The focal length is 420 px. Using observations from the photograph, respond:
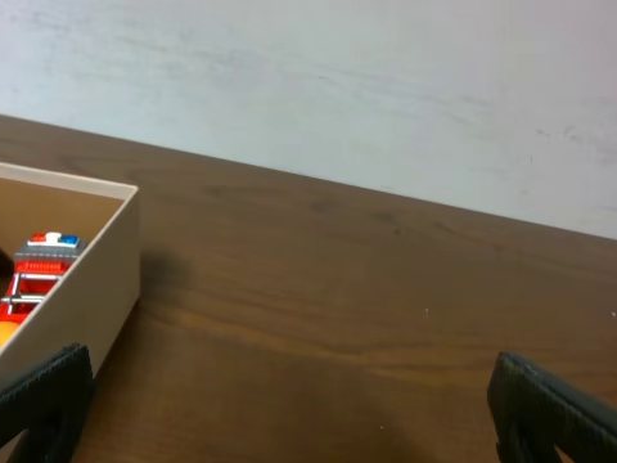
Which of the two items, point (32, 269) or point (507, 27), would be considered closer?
point (32, 269)

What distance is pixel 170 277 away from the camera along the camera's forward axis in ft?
1.20

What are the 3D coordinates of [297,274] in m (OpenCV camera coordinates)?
(-0.011, 0.042, 0.408)

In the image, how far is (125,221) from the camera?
268 mm

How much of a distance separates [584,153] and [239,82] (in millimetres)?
458

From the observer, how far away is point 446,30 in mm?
492

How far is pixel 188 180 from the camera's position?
52.4 cm

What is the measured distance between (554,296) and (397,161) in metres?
0.25

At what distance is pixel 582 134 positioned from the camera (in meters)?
0.55

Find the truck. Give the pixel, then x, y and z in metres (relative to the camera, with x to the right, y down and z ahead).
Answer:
(37, 272), at (-0.165, 0.025, 0.243)

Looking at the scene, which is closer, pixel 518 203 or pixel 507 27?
pixel 507 27

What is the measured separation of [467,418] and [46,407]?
0.975ft

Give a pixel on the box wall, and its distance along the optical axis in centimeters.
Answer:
[97,302], 24.0 centimeters

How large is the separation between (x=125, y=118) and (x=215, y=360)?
1.379ft

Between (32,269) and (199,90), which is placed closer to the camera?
(32,269)

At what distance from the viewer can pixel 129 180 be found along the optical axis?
0.49 m

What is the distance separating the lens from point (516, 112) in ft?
1.76

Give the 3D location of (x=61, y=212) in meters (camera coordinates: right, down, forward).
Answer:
(-0.176, -0.013, 0.285)

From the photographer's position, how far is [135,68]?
537 mm
